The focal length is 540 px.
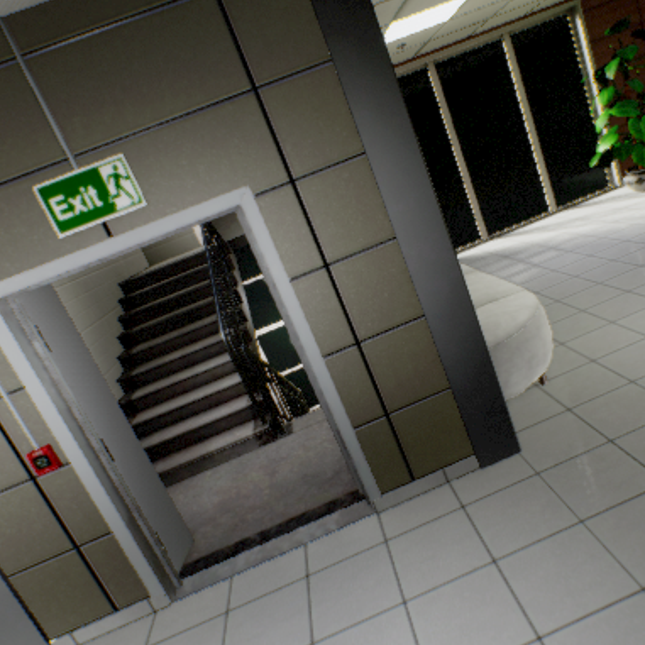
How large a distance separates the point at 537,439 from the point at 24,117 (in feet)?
11.4

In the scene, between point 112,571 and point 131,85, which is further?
point 112,571

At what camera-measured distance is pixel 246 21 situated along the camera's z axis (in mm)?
2795

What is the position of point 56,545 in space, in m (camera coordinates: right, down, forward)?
(-1.55, 1.32, 3.39)

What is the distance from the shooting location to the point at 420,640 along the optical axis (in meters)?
2.47

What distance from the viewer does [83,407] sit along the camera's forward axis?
349 cm

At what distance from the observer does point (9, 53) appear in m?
2.77

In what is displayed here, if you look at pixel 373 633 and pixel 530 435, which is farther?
pixel 530 435

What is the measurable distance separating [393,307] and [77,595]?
2599mm

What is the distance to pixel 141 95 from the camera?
2.85 meters

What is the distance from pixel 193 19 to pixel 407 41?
5143mm

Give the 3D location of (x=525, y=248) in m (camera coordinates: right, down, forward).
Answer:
(3.15, -1.14, 8.03)

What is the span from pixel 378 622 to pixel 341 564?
1.77 ft

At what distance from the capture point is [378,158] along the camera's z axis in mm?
2960

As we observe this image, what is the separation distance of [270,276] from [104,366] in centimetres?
347

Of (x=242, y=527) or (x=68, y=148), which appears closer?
(x=68, y=148)

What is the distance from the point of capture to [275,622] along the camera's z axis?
2.99 meters

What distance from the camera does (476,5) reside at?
644 centimetres

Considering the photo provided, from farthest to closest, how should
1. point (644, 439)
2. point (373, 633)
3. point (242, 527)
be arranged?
point (242, 527) > point (644, 439) > point (373, 633)

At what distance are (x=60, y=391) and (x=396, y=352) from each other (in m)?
1.96

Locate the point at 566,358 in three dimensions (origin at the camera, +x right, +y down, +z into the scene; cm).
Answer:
(205, 30, 435)

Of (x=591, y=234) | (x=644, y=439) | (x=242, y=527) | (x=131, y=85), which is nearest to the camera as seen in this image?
(x=131, y=85)

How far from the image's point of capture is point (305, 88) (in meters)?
2.89
